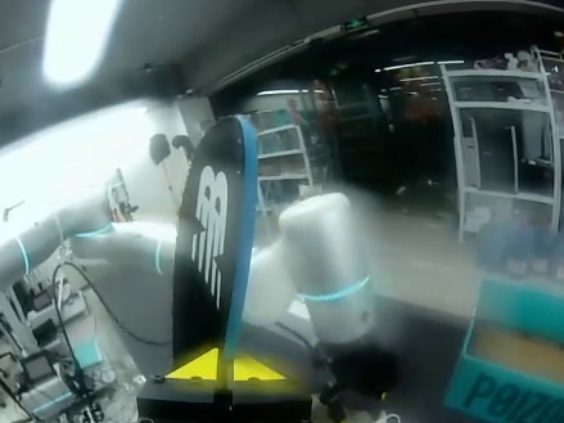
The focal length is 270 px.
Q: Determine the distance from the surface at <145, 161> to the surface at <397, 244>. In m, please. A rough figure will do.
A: 4.2 m
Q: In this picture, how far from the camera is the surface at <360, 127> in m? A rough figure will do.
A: 4.0 m
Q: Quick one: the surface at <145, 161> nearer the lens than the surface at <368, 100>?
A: no
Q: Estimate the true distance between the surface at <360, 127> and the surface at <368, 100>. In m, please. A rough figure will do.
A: 0.5 m
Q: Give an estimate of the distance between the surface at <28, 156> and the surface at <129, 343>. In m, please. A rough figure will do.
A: 4.0 m
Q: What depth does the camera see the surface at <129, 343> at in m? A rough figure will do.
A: 0.8 m
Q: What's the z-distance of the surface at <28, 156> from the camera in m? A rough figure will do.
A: 2.7 m
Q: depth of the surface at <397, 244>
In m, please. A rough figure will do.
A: 2.8 m
